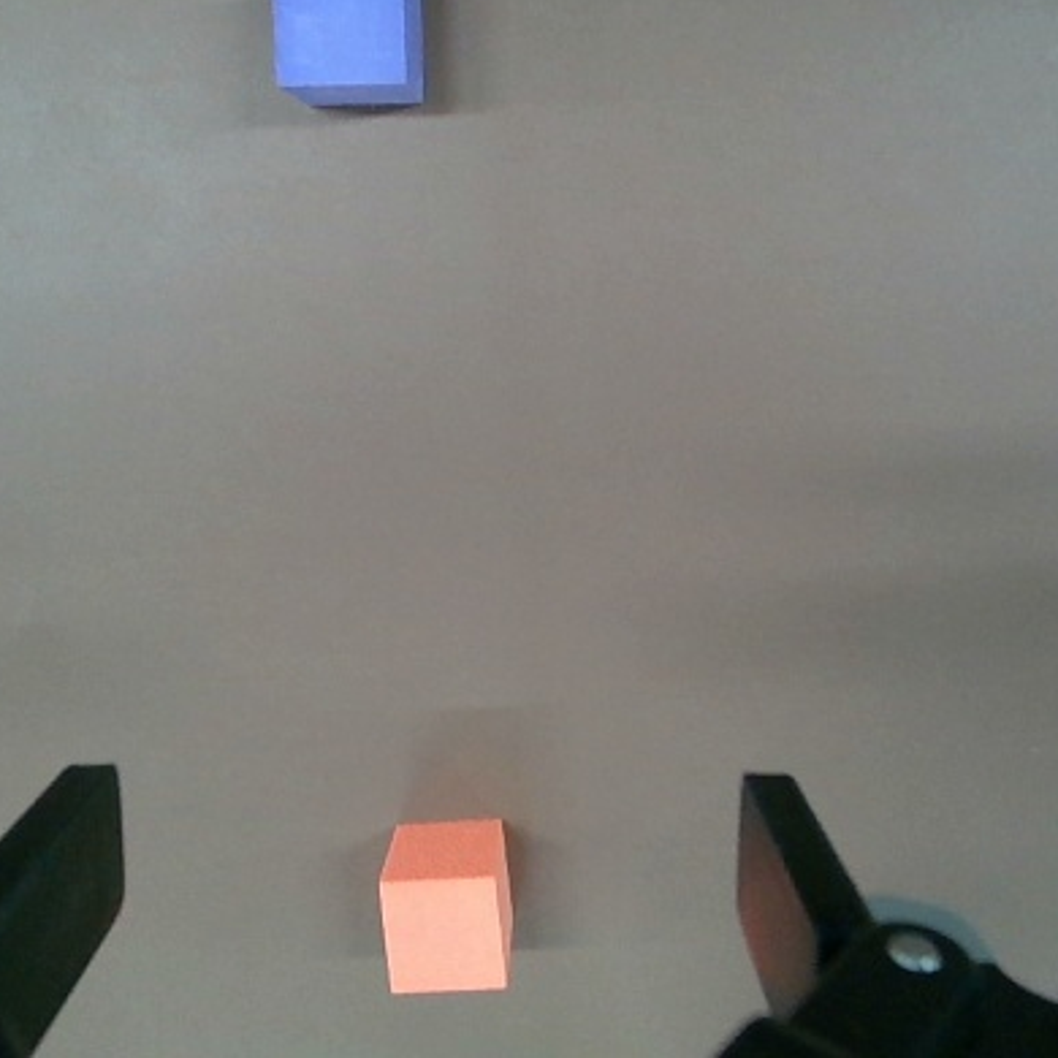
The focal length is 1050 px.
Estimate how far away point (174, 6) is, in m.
0.528
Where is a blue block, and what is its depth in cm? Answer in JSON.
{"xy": [348, 6], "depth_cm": 46.8}
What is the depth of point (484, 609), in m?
0.565
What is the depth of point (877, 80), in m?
0.518
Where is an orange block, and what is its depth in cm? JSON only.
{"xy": [443, 874], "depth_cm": 53.4}
